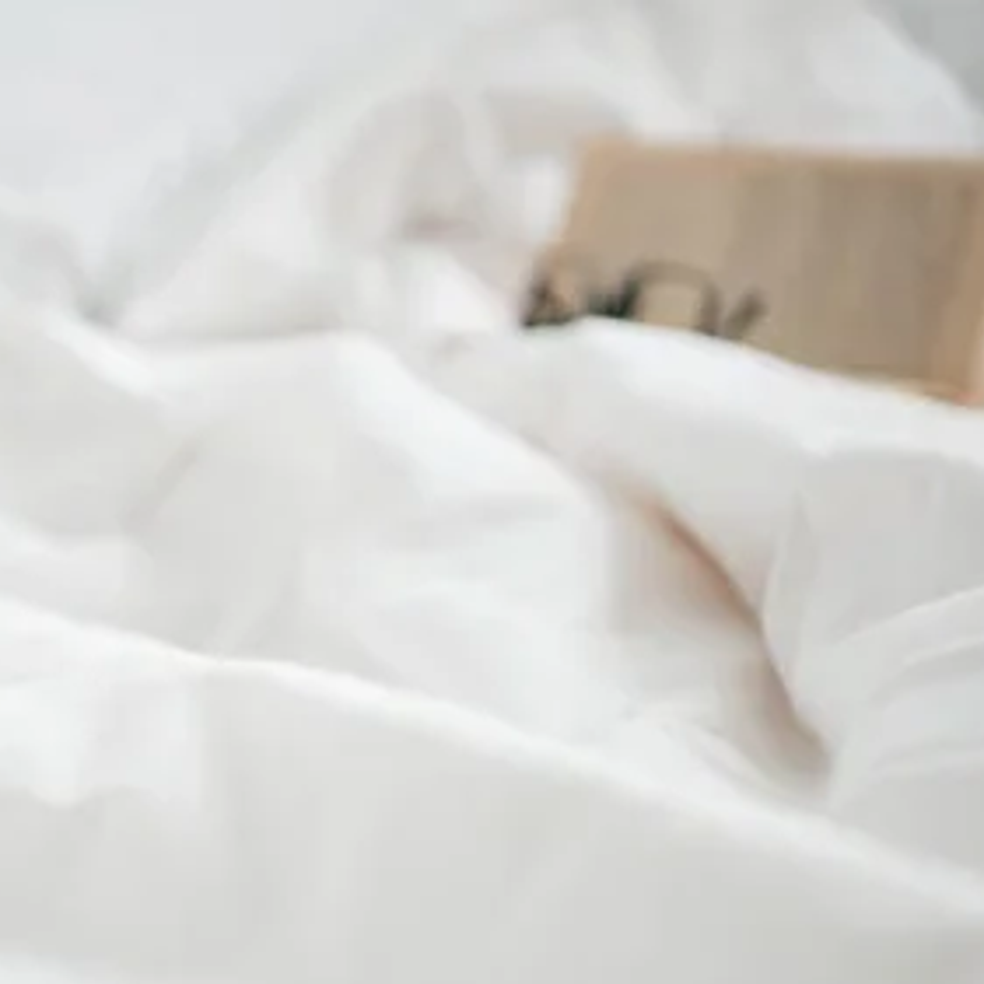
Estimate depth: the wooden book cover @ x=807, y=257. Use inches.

The camera is 49.7 in from the wooden book cover @ x=807, y=257.

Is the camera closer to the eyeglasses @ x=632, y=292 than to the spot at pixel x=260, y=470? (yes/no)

No

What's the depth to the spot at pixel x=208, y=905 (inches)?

The spot at pixel x=208, y=905 sits about 31.8 in away.

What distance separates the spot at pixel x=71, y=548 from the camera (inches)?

It's 41.5 in away.

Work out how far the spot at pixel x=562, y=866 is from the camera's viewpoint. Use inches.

Roughly 31.1 in.

